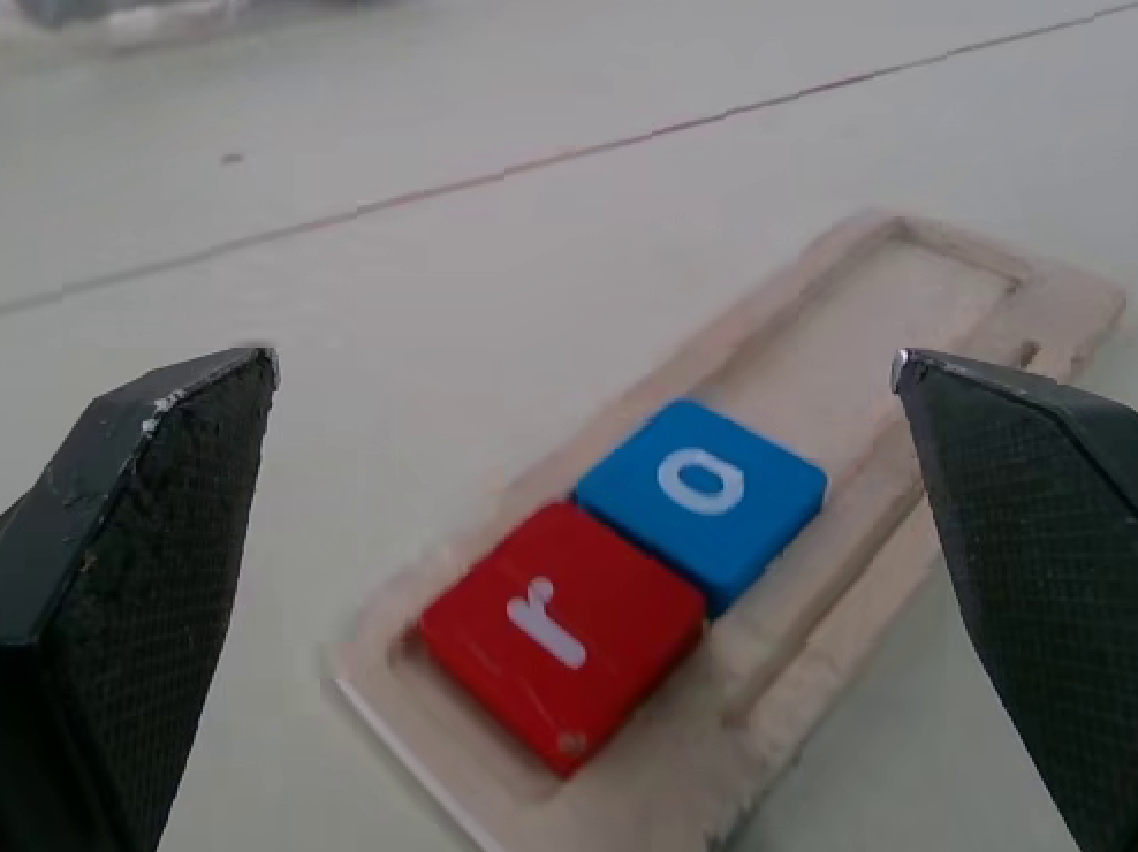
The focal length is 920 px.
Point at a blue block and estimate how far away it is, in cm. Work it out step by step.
Pixel: (701, 493)
Edge pixels: (637, 435), (777, 551)
Apparent size = √((777 - 637)² + (551 - 435)²) = 182 px
Real size ≈ 3.0 cm
Depth = focal length · real size / apparent size = 920 · 3.0 / 182 = 15.2 cm
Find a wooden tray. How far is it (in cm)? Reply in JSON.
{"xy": [798, 358], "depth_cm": 17.3}
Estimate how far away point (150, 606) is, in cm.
6.9
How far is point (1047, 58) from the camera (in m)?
0.265
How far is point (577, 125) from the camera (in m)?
0.257
